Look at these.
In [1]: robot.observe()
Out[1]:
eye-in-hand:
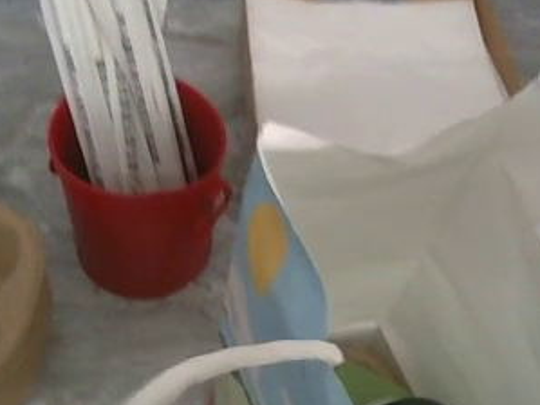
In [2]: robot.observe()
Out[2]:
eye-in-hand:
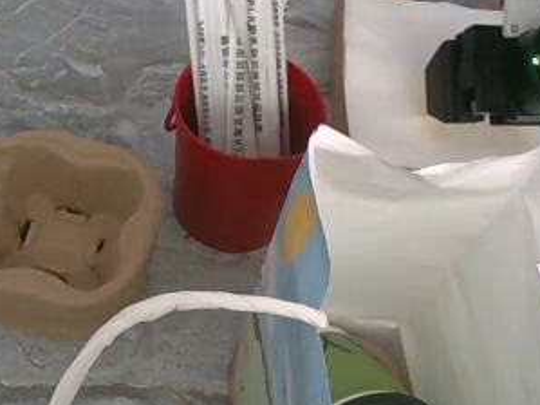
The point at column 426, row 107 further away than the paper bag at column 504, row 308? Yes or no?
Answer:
yes
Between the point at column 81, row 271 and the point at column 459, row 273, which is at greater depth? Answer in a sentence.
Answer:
That would be the point at column 81, row 271.
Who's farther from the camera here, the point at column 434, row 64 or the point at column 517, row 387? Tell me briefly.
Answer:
The point at column 434, row 64.
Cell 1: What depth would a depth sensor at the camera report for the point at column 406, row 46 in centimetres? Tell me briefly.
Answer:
Maybe 58.8cm.
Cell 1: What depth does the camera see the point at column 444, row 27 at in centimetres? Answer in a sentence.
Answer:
It's about 60.4cm away.
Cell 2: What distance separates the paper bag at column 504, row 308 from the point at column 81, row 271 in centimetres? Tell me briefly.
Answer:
25.0cm or so.
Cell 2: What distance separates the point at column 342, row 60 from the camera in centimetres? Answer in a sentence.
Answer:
I'd estimate 59.5cm.
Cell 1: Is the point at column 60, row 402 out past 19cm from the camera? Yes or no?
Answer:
yes
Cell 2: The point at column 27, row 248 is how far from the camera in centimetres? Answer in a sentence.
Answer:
The depth is 43.4cm.
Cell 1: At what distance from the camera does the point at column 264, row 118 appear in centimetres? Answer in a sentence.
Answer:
The point at column 264, row 118 sits about 52.2cm away.
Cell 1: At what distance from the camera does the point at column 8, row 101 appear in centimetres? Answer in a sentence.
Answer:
The point at column 8, row 101 sits about 55.6cm away.
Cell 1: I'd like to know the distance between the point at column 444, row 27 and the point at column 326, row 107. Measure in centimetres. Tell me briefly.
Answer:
About 14.8cm, straight-line.
